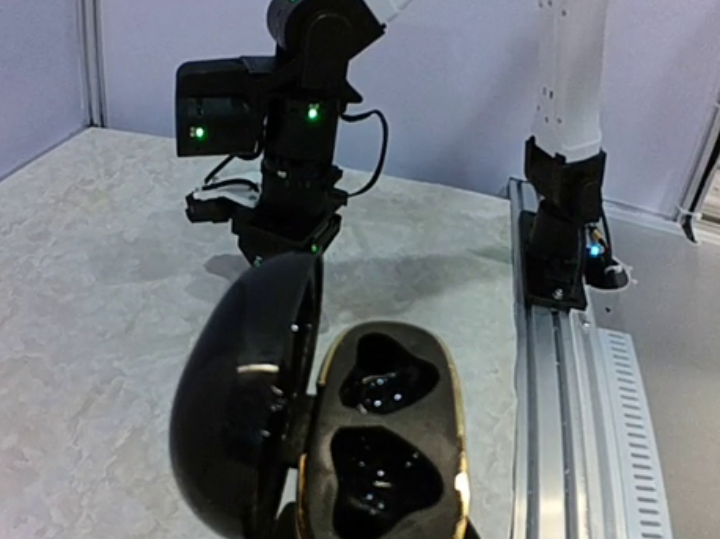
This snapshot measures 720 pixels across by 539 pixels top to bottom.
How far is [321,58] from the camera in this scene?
1.146 ft

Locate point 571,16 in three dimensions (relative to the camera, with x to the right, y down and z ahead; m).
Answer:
(0.183, -0.218, 0.403)

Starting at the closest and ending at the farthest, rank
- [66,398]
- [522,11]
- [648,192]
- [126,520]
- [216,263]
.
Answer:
[126,520] → [66,398] → [216,263] → [522,11] → [648,192]

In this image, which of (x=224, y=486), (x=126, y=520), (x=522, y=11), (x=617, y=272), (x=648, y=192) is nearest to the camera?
(x=224, y=486)

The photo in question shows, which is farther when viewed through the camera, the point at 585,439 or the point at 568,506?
the point at 585,439

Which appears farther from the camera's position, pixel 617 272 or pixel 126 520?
pixel 617 272

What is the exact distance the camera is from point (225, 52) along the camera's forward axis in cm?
78.1

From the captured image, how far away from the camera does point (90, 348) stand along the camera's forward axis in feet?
1.384

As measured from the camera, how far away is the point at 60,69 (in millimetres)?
761

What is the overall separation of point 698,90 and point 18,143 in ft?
3.389

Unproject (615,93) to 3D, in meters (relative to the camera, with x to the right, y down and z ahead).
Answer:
(0.366, -0.251, 0.680)

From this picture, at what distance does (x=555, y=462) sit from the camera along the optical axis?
0.373 meters

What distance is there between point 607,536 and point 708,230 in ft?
2.077

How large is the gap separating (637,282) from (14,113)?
0.910 m

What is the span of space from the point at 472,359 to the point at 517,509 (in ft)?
0.510

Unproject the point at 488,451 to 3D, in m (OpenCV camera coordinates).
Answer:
(0.096, 0.137, 0.379)

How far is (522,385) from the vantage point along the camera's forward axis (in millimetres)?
441

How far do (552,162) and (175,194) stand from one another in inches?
17.90

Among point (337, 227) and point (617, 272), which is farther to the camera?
point (617, 272)

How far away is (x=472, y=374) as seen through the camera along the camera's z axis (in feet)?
1.465

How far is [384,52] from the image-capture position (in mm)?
732

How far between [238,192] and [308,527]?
44.3 centimetres

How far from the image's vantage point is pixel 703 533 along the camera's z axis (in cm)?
31.4
